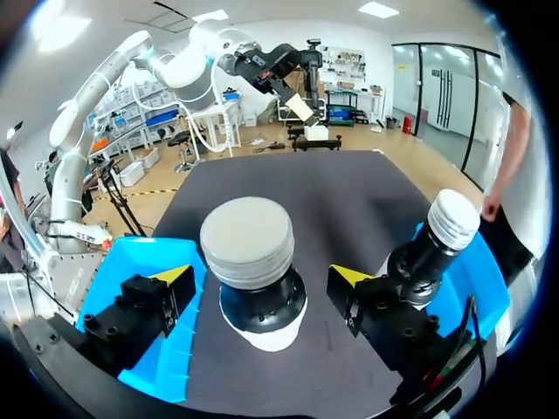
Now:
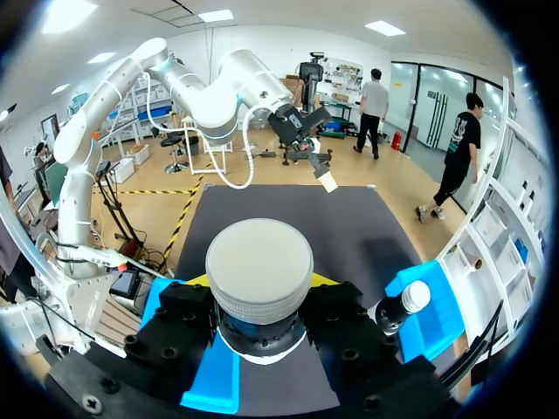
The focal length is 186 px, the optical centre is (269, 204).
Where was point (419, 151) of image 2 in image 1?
[431, 134]
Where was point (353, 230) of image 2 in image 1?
[357, 189]
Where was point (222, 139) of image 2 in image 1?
[199, 100]
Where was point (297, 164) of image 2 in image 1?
[306, 152]
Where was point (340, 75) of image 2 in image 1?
[342, 63]
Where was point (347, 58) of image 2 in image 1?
[347, 45]
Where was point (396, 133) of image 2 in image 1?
[406, 117]
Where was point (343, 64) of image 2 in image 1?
[344, 51]
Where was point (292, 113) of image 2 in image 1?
[254, 54]
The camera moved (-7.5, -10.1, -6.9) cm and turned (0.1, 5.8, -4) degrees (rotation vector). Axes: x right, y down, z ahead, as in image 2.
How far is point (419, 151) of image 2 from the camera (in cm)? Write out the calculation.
Match in image 1: (431, 134)
Lens distortion: too large to triangulate
Depth by eye ≈ 281.1 cm
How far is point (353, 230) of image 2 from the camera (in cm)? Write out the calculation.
Match in image 1: (357, 189)
Lens distortion: too large to triangulate
Depth by eye ≈ 51.2 cm
